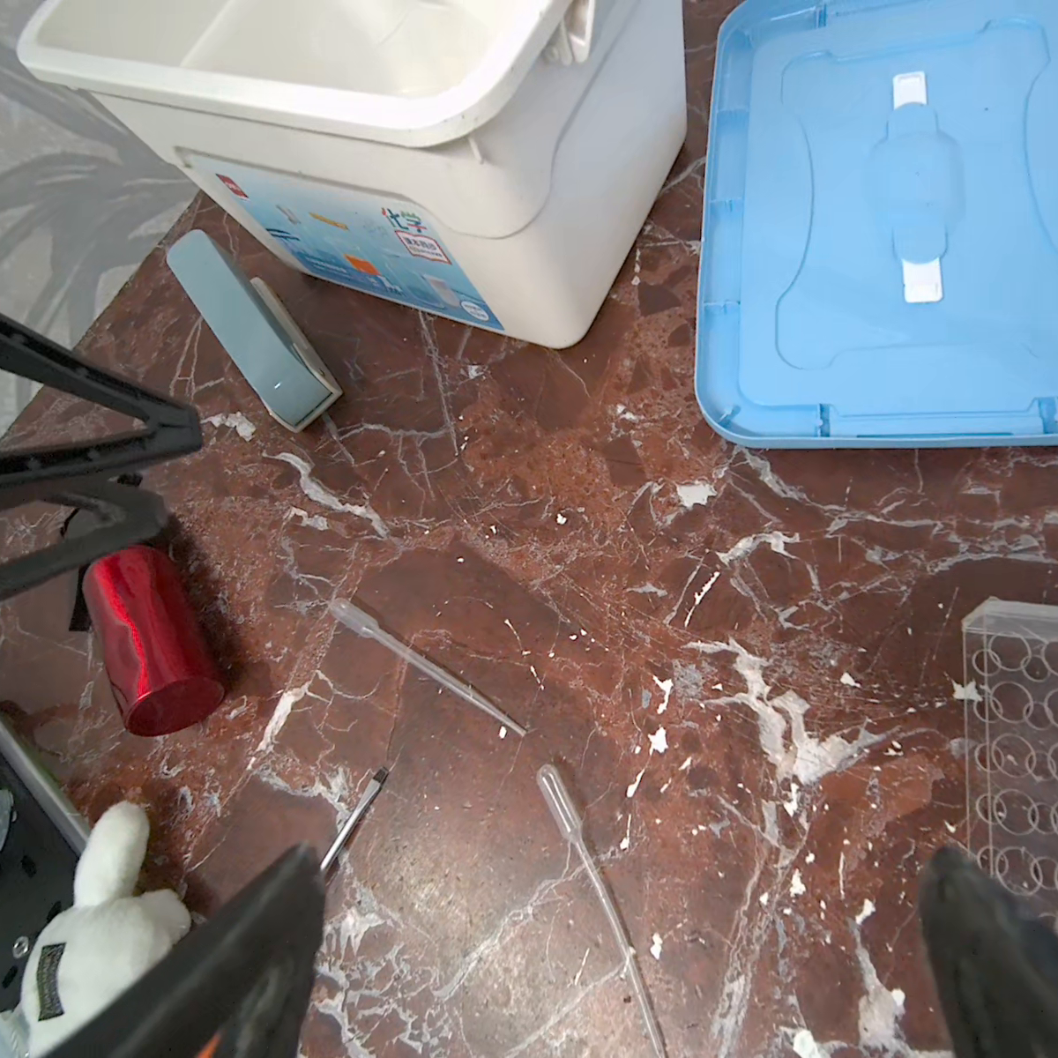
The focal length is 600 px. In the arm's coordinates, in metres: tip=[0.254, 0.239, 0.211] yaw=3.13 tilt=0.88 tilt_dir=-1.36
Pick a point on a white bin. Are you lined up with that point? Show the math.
White bin: at (438, 148)
Spot straight below the gripper: (720, 818)
Error right in the picture ≈ -0.081 m
Error up in the picture ≈ 0.234 m
Picture right, in the arm's axes = (cos(yaw), sin(yaw)) = (cos(3.13), sin(3.13)) = (-1.000, 0.012)
Picture up, in the arm's axes = (-sin(yaw), cos(yaw)) = (-0.012, -1.000)
Move = error right × picture right + error up × picture up = -0.081 × (-1.000, 0.012) + 0.234 × (-0.012, -1.000) = (0.078, -0.235) m
Goal = tip + move = (0.254, 0.239) + (0.078, -0.235) = (0.332, 0.004) m
Length of the move = √(0.078² + (-0.235)²) = 0.248 m
Lined up (within 0.02 m)? 0.248 ≥ 0.02, so no
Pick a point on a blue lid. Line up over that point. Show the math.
Blue lid: at (956, 262)
Spot straight below the gripper: (720, 818)
Error right in the picture ≈ 0.150 m
Error up in the picture ≈ 0.267 m
Picture right, in the arm's axes = (cos(yaw), sin(yaw)) = (cos(3.13), sin(3.13)) = (-1.000, 0.012)
Picture up, in the arm's axes = (-sin(yaw), cos(yaw)) = (-0.012, -1.000)
Move = error right × picture right + error up × picture up = 0.150 × (-1.000, 0.012) + 0.267 × (-0.012, -1.000) = (-0.153, -0.265) m
Goal = tip + move = (0.254, 0.239) + (-0.153, -0.265) = (0.101, -0.026) m
Length of the move = √((-0.153)² + (-0.265)²) = 0.306 m
Lined up to begin with (within 0.02 m)? 0.306 ≥ 0.02, so no
